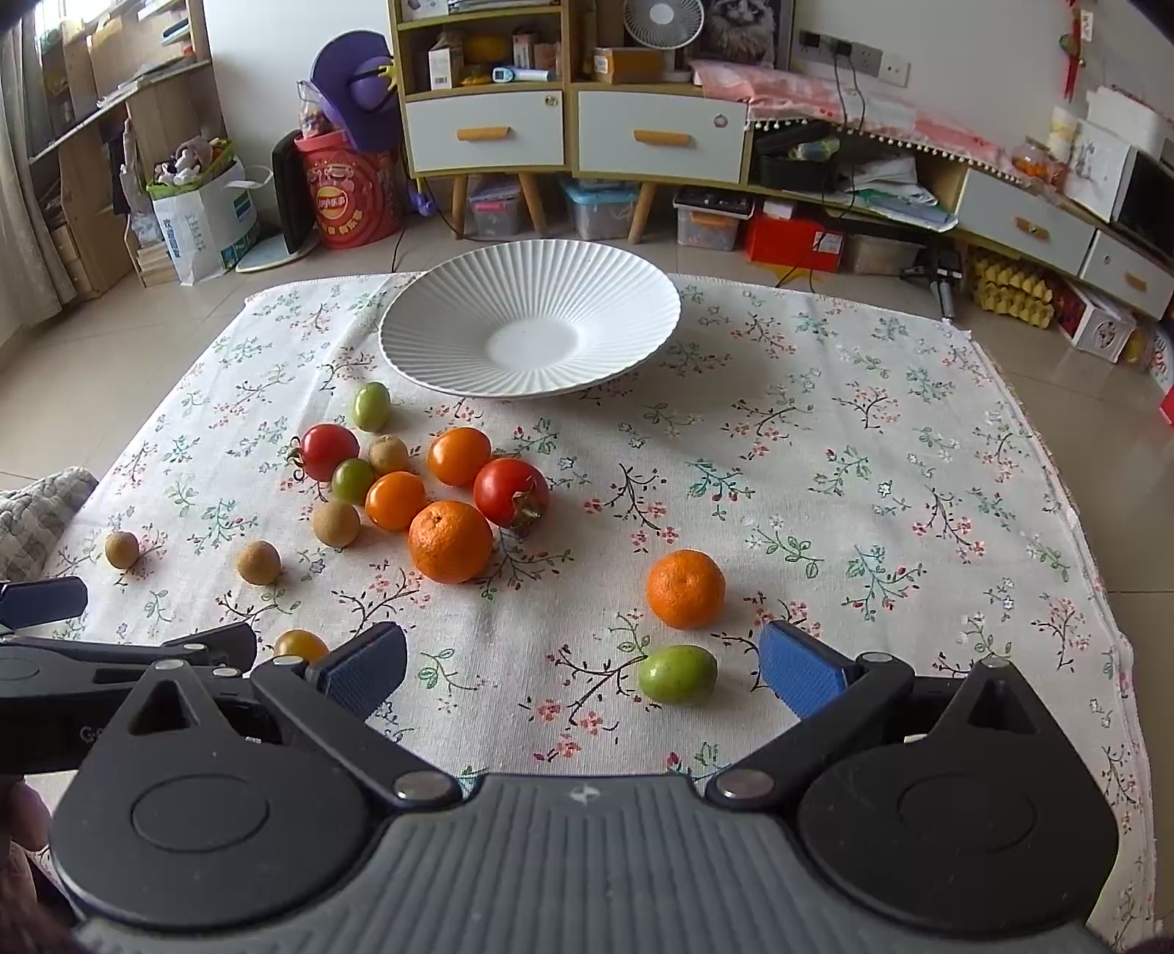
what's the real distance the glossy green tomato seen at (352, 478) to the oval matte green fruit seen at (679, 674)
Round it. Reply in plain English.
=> ~21 centimeters
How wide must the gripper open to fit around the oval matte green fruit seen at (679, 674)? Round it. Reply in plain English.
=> 3 centimeters
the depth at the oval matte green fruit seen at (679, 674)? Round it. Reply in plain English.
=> 22 centimeters.
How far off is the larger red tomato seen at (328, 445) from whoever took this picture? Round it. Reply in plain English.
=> Estimated at 30 centimeters.
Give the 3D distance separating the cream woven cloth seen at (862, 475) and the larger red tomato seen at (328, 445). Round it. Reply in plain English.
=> The distance is about 33 centimeters.
